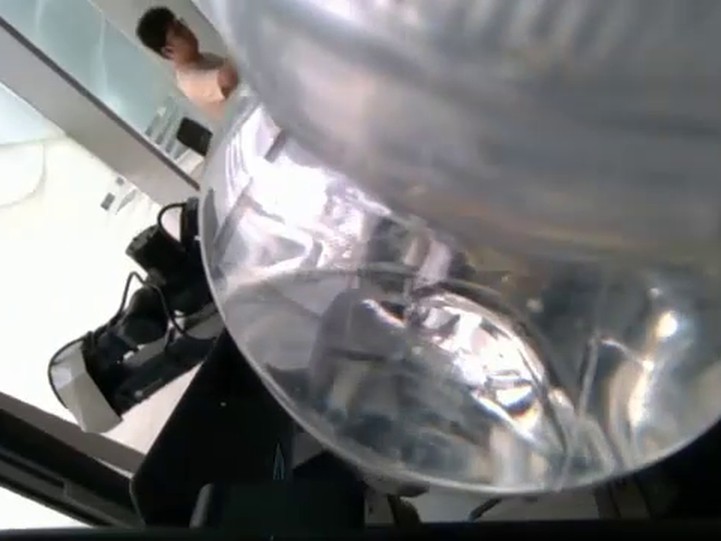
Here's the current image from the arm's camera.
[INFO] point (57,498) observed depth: 401 mm.
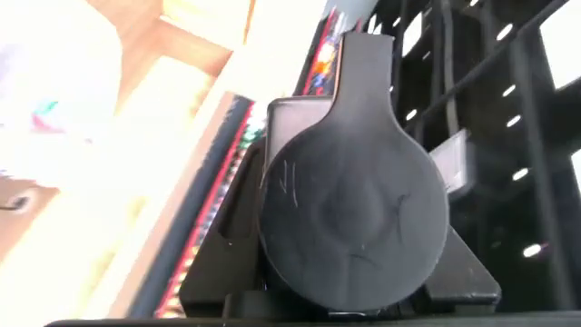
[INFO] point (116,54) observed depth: 528 mm.
